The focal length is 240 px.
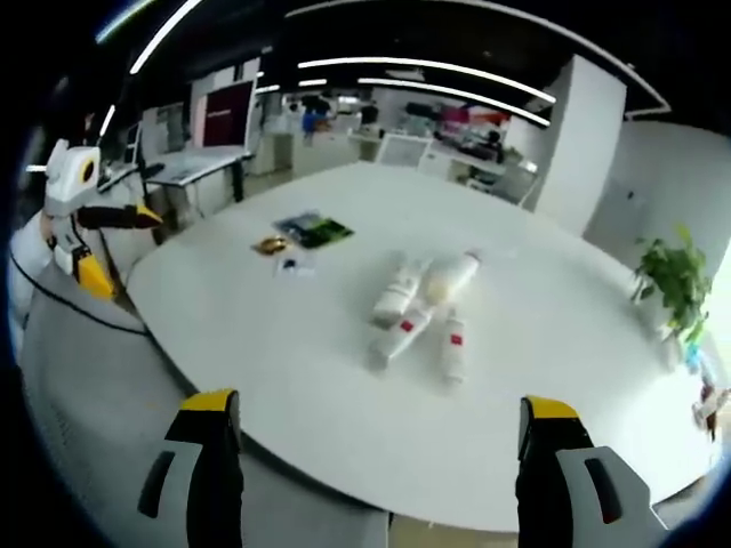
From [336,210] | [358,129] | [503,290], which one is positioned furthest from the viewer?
[358,129]

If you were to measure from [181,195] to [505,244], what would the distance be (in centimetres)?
217.3

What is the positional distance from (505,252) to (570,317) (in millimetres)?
235

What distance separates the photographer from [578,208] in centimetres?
206.3

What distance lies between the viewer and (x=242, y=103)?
0.47 metres

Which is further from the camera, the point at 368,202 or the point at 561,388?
the point at 368,202

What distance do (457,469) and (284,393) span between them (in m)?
0.19

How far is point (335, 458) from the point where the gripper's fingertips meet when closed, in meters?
0.13

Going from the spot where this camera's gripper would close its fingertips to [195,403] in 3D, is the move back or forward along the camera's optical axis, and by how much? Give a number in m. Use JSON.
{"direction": "back", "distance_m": 0.054}

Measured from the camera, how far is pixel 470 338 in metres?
0.32

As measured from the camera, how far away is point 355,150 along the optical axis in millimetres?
2466

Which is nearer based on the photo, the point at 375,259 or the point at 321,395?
the point at 321,395

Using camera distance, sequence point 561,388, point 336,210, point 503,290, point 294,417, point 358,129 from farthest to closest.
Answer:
1. point 358,129
2. point 336,210
3. point 503,290
4. point 561,388
5. point 294,417

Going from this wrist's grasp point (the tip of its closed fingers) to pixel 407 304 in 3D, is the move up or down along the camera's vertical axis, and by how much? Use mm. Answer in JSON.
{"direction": "up", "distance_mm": 31}

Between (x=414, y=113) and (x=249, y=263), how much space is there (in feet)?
14.90

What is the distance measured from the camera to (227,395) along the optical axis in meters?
0.09

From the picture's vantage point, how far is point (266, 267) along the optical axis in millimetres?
377

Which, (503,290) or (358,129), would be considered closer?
(503,290)

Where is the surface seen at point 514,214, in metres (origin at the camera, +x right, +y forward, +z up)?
(0.556, 0.866, 0.299)

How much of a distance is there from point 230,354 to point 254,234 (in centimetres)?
29.9

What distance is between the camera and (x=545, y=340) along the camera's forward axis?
0.33 meters

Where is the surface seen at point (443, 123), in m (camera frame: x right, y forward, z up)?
(1.146, 3.585, 2.951)

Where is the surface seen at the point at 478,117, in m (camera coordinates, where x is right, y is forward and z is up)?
(1.787, 3.392, 3.108)

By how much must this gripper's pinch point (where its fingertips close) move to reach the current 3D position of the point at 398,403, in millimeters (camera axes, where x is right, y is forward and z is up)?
(7, 106, -69)

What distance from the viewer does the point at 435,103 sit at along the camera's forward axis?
3.40m

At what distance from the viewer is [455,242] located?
0.54m

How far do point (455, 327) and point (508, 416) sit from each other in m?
0.13
